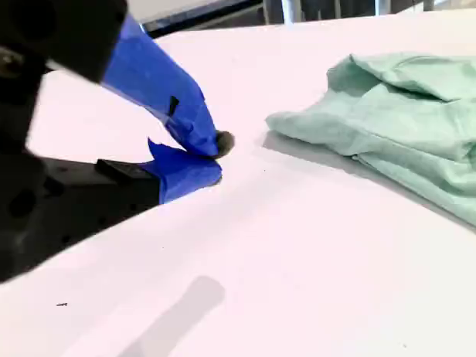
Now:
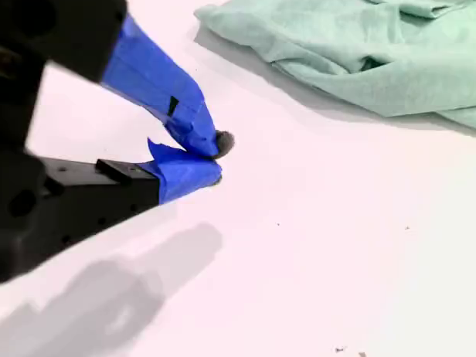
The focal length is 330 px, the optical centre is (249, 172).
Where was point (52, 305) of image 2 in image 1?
out of view
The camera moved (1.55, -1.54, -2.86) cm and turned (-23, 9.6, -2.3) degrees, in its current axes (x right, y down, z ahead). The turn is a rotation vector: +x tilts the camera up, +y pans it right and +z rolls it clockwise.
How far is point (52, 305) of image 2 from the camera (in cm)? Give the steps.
Same point in image 1: out of view, so can't triangulate
Depth ≈ 15.4 cm
